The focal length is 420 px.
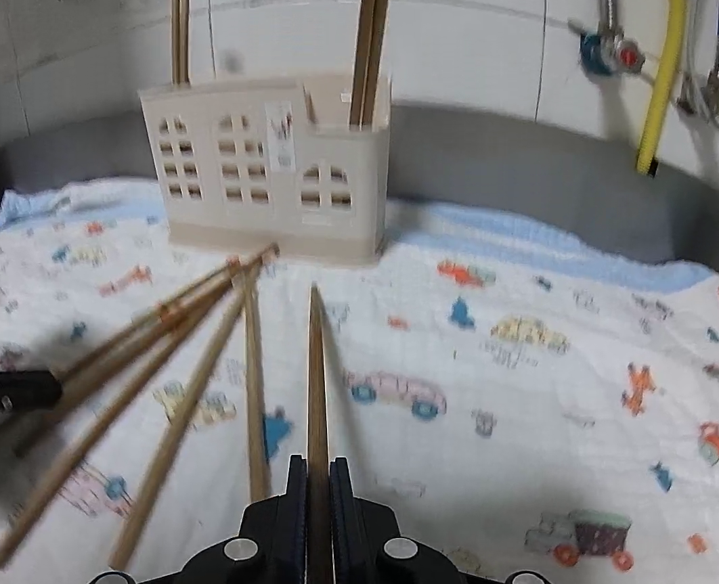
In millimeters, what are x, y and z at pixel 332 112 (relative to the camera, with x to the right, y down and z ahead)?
(-18, -145, 312)

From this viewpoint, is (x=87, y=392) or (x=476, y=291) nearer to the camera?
(x=87, y=392)

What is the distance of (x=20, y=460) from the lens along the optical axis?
15.5 cm

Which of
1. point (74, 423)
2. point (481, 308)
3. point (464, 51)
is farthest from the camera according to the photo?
point (464, 51)

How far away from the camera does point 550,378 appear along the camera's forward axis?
0.23m

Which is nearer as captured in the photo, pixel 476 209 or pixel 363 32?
pixel 363 32

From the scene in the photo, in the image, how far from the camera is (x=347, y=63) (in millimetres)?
374

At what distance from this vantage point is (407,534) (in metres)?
0.15

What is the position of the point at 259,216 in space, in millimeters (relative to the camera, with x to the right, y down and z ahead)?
(-75, -60, 313)

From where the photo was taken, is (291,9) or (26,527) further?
(291,9)

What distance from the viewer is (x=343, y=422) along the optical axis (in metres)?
0.20

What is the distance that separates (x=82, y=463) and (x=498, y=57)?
1.497 feet

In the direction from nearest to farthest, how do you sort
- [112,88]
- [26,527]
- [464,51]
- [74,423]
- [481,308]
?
[26,527] → [74,423] → [481,308] → [464,51] → [112,88]

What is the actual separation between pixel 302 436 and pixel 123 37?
0.49 meters

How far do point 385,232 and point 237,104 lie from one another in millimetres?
170

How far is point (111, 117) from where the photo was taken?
404mm

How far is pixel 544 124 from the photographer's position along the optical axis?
0.35m

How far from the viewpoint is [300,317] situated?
26.4 cm

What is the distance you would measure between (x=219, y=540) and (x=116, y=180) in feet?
1.47

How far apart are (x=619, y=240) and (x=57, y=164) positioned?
0.69 metres

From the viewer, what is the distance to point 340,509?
0.09m

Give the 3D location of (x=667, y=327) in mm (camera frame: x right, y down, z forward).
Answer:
(262, 16, 282)

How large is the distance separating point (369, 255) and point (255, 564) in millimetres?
271
